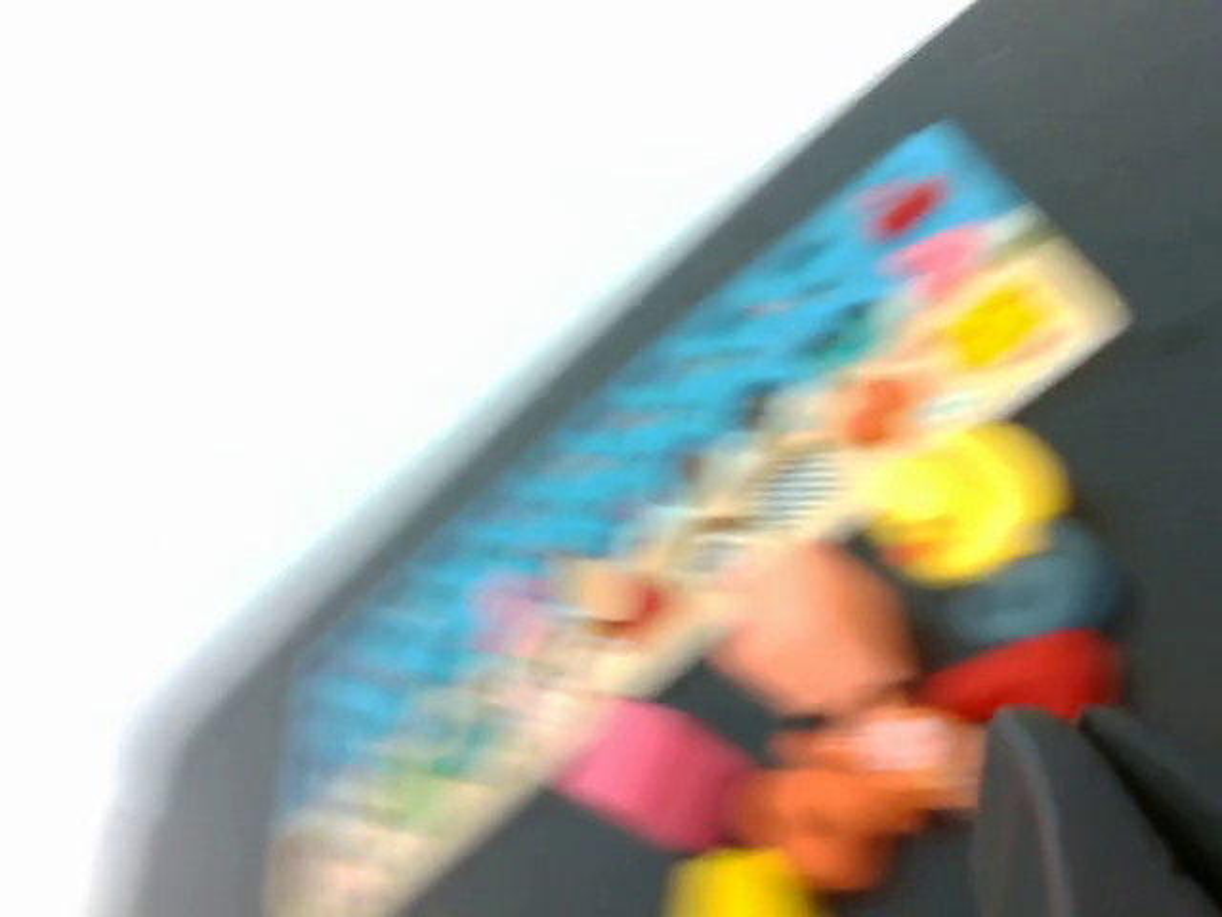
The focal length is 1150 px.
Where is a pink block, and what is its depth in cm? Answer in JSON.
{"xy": [659, 774], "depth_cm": 35.6}
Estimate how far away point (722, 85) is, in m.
0.550
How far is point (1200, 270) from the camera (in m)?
0.324
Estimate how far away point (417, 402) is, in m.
0.668
